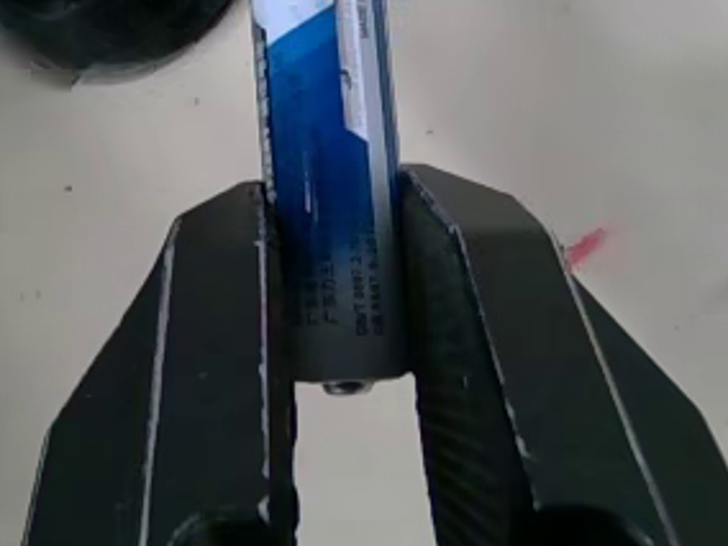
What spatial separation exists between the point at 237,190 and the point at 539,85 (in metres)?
0.103

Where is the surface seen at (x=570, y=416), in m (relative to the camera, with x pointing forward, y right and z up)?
(0.067, 0.013, -0.009)

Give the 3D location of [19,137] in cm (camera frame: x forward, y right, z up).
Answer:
(17.9, -6.5, 2.5)

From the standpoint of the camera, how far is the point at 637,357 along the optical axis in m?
0.073

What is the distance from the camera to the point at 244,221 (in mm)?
89

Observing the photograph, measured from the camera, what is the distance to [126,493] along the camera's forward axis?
0.062m

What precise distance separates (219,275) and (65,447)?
0.021 metres

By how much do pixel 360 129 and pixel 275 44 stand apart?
0.011m

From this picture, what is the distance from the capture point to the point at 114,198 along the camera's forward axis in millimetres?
179

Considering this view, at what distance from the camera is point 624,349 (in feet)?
0.240

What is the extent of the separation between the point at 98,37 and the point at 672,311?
0.112 metres

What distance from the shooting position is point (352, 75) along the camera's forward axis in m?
0.091

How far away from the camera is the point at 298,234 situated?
0.090m

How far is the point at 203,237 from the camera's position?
8.7 cm

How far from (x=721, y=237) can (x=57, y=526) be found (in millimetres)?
149

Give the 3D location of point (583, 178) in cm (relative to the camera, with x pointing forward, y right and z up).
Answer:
(18.3, 3.8, 1.7)

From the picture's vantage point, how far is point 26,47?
0.571 ft
